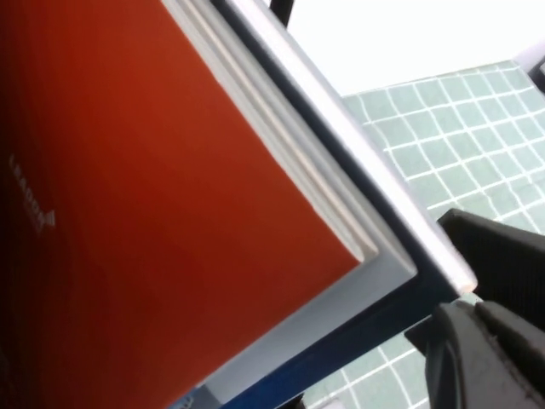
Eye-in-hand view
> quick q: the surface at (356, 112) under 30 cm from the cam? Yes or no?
No.
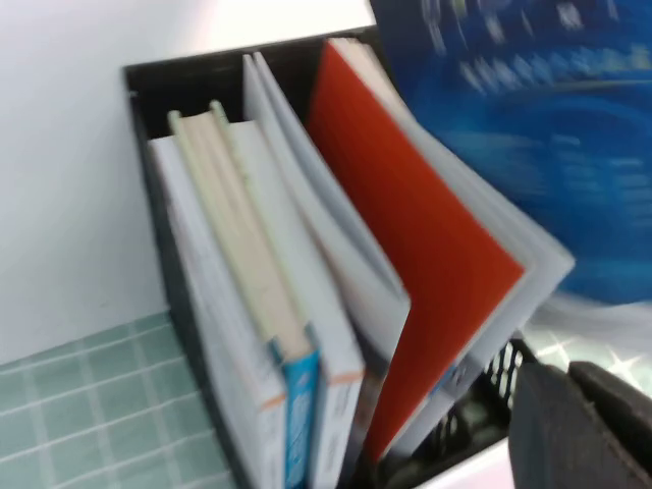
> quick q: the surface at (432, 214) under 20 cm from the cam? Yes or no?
No.
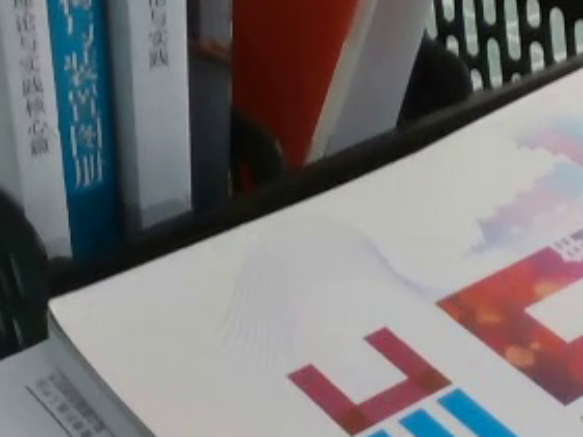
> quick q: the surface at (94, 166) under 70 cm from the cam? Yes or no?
Yes.
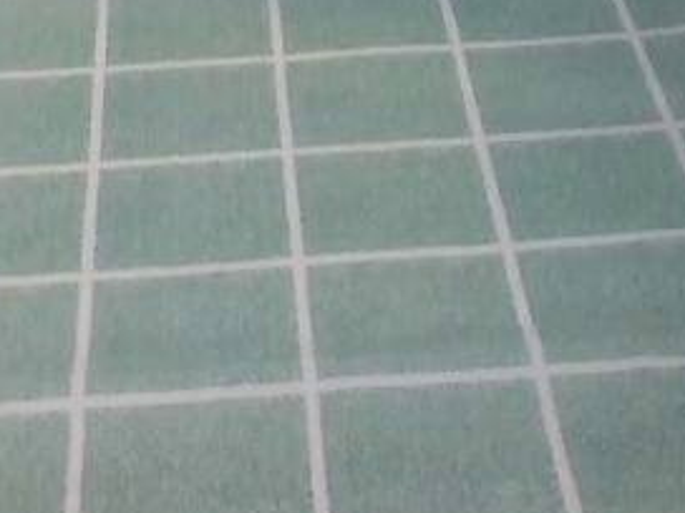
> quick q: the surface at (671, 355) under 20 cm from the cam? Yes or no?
No.
